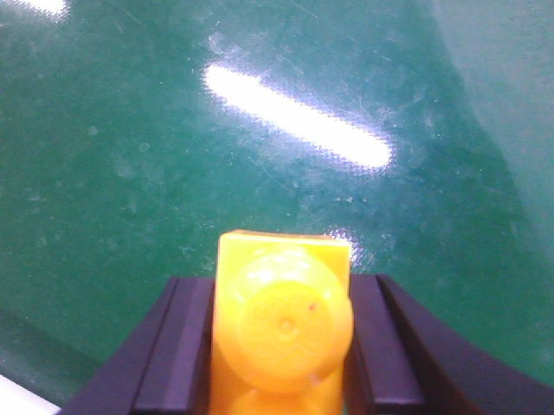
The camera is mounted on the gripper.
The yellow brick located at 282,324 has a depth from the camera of 0.088 meters.
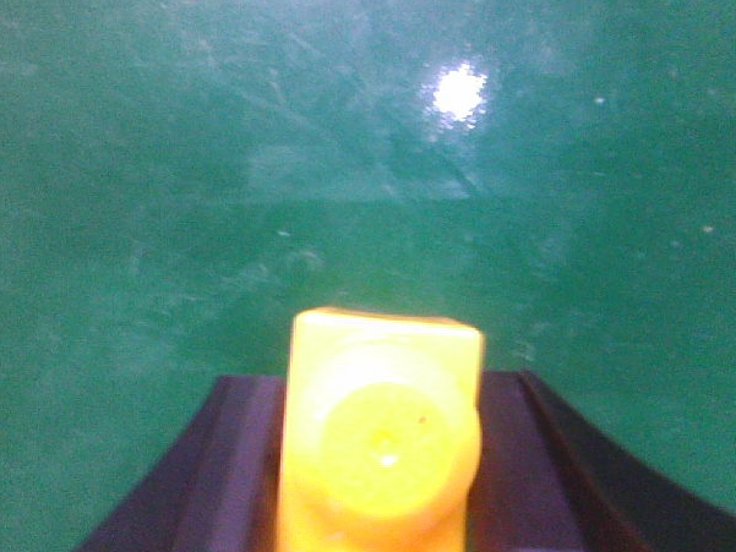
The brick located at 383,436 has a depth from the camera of 0.087 meters.
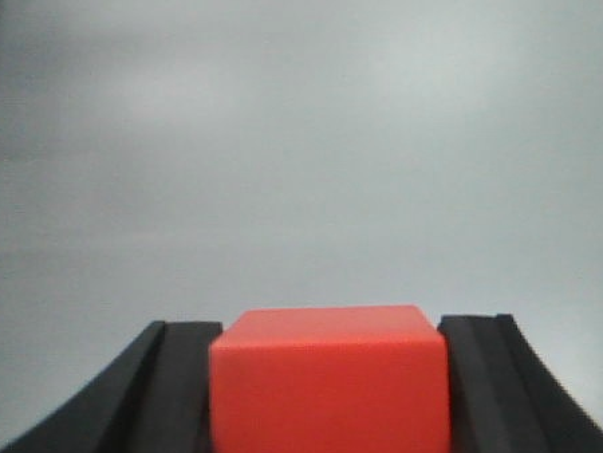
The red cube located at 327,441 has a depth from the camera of 0.093 meters.
